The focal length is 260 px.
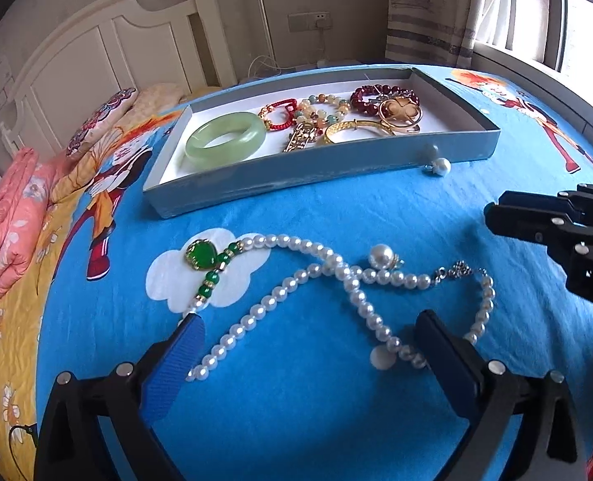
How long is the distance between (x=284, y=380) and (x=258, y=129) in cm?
19.5

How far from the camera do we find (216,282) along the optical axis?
0.465 ft

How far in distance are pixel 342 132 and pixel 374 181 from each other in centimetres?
7.1

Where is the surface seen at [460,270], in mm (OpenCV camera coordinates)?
(92, 17, 122)

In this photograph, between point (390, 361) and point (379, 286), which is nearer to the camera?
point (390, 361)

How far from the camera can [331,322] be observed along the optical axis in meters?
0.120

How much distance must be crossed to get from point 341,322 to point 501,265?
105mm

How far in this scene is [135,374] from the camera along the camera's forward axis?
0.210 ft

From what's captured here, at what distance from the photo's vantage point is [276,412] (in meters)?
0.097

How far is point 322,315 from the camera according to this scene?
123 millimetres

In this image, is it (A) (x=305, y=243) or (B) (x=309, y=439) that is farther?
(A) (x=305, y=243)

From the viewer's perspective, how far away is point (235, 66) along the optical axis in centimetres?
88.0

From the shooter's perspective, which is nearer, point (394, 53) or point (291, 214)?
point (291, 214)

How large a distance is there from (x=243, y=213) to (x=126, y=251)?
10.5 cm

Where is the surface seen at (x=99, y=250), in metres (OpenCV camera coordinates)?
(-0.180, 0.008, 0.182)

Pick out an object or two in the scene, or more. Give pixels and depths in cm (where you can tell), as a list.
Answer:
- pearl necklace (331,273)
- green stone (200,254): 15.3 cm

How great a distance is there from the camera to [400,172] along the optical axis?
17.5 cm

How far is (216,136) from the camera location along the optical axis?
9.55 inches
